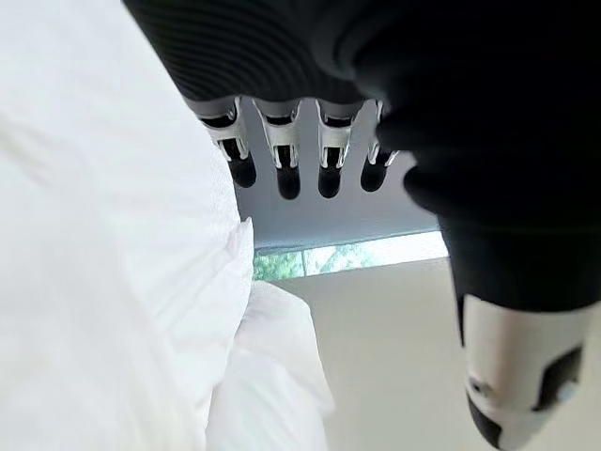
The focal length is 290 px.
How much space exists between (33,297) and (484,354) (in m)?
0.230

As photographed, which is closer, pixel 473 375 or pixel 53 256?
pixel 473 375

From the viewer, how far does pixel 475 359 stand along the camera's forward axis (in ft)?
0.230

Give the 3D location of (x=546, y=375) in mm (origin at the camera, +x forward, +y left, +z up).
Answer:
(63, -51, -29)

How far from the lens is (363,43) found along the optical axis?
0.166ft

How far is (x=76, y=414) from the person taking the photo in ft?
0.601

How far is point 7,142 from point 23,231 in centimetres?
5.4

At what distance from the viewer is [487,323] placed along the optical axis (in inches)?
2.50

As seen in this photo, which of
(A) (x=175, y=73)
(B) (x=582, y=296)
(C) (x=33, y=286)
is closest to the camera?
(B) (x=582, y=296)

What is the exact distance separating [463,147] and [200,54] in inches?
2.39

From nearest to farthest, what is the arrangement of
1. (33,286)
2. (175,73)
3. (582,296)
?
(582,296), (175,73), (33,286)

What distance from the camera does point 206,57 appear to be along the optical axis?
68 millimetres

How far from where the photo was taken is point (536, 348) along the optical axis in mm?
60

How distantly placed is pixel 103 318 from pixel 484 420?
0.796 ft

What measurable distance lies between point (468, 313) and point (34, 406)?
0.225 metres

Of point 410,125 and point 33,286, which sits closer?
point 410,125

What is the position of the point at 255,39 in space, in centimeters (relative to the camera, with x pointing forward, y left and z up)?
(6.2, 1.1, 4.2)

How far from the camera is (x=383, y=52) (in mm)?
50

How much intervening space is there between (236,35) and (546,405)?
0.351ft

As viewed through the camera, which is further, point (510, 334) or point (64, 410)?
point (64, 410)

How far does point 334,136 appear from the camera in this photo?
143 millimetres

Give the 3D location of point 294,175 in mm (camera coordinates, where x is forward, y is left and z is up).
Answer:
(173, 7, 40)

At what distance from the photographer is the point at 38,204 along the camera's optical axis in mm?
186
